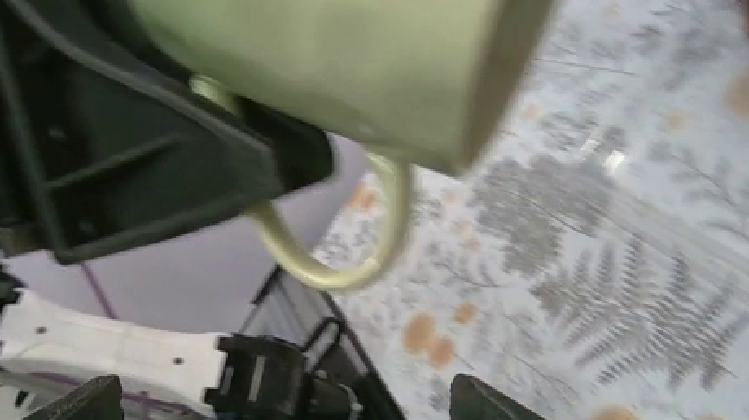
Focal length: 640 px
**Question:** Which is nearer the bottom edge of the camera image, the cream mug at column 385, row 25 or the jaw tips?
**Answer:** the jaw tips

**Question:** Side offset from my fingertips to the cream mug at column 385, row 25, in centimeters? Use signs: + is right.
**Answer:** 1.8

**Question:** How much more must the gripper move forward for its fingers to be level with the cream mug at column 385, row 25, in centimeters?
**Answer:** 3.2

